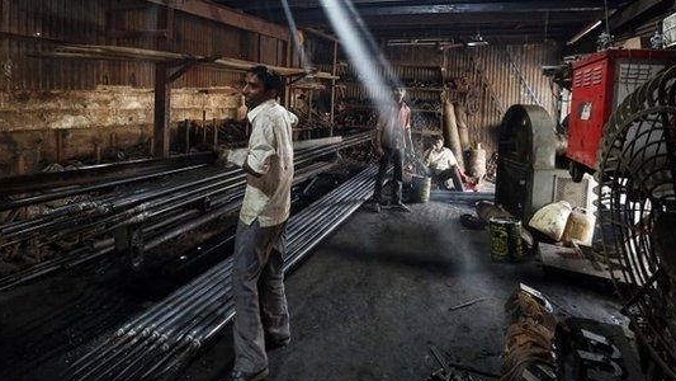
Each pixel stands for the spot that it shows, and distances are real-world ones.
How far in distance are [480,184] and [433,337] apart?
8.87 meters

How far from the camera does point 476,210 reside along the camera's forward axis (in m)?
8.06

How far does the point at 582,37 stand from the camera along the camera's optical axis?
36.0 ft

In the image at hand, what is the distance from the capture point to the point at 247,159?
10.1 ft

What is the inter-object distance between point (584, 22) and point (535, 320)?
8.37m

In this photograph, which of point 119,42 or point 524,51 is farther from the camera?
point 524,51

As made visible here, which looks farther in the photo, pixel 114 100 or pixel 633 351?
pixel 114 100

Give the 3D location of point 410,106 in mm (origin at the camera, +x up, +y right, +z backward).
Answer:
(2727, 2340, -14446)

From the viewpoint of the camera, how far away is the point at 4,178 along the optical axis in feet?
11.7

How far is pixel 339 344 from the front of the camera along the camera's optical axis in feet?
12.2

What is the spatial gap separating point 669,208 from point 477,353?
2.14m

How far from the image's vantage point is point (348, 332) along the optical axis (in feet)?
12.9

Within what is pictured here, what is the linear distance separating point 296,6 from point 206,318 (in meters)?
7.08

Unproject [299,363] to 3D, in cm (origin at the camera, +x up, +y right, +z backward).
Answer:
(-130, -28, -341)

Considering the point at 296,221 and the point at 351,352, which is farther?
the point at 296,221

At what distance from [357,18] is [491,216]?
560 centimetres

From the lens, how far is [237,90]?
9.46 metres

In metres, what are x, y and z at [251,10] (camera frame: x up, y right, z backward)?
(3.68, -1.77, -9.21)

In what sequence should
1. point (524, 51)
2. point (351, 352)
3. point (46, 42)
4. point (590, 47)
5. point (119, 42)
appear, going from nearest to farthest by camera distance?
1. point (351, 352)
2. point (46, 42)
3. point (119, 42)
4. point (590, 47)
5. point (524, 51)

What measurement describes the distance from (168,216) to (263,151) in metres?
2.57

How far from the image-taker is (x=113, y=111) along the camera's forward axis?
719cm

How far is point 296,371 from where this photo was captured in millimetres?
3318

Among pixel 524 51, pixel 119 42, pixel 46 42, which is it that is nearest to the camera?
pixel 46 42
